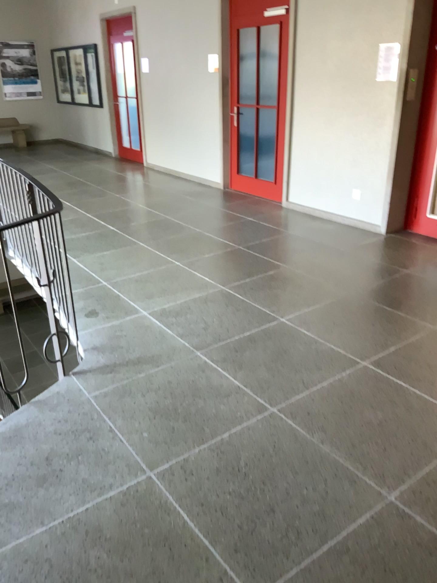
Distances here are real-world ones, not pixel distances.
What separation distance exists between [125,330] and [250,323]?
83 centimetres

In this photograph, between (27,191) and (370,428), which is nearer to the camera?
(370,428)

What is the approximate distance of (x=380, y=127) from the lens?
4.66 m

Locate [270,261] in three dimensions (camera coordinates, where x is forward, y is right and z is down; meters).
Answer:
(4.28, 0.47, -0.20)

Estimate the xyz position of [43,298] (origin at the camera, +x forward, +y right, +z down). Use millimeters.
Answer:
(2504, -895, 68)

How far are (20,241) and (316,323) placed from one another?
8.74 ft

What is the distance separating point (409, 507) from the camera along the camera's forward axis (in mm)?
1861

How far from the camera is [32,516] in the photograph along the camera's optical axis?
184cm

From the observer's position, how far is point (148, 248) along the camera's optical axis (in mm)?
4672

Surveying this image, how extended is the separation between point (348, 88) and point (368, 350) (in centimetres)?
313

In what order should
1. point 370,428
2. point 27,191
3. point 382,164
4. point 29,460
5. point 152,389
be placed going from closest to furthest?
point 29,460
point 370,428
point 152,389
point 27,191
point 382,164

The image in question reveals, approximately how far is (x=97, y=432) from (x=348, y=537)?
1.18 m

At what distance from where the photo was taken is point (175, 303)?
140 inches

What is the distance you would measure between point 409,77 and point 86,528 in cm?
440

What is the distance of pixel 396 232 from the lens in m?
4.92

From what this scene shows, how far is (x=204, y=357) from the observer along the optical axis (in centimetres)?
288

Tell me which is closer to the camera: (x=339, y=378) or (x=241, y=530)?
(x=241, y=530)

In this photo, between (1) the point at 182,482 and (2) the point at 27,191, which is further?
(2) the point at 27,191

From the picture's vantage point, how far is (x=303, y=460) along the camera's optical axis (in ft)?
6.89

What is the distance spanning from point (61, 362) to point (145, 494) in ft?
3.36

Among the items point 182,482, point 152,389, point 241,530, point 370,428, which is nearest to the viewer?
point 241,530

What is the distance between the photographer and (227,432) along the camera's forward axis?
2.27m

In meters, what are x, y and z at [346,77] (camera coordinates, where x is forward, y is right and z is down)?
(4.91, 1.29, -2.09)
